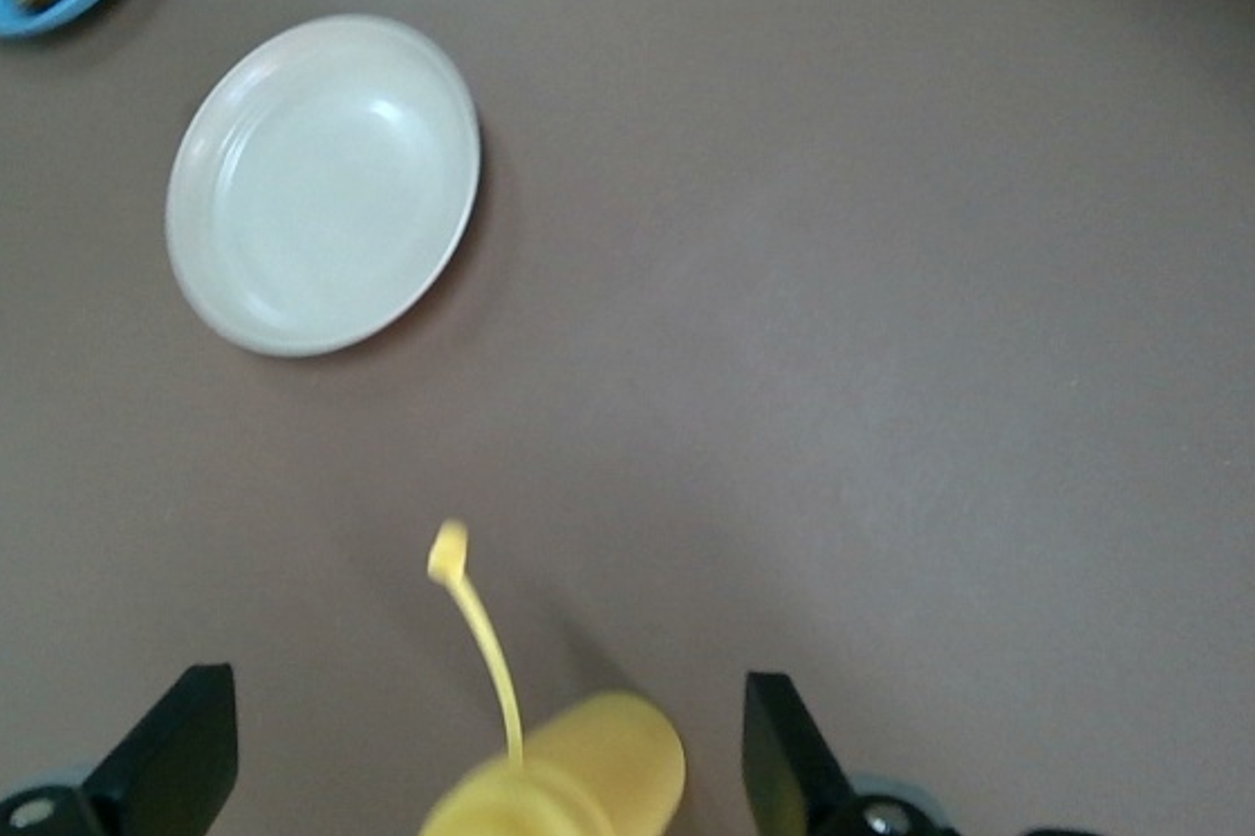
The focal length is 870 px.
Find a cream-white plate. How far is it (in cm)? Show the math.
Pixel: (328, 160)
Edge pixels: (242, 346), (402, 26)
Span in pixels = √((402 - 242)² + (346 - 26)²) = 358 px
Physical span ≈ 20.3 cm
Distance from the camera = focal length × physical span / span in pixels = 870 × 20.3 / 358 = 49.3 cm
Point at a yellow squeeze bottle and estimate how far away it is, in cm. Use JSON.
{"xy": [556, 821], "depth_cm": 24.9}
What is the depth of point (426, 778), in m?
0.434
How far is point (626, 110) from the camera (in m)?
0.468
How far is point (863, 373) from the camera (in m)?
0.409
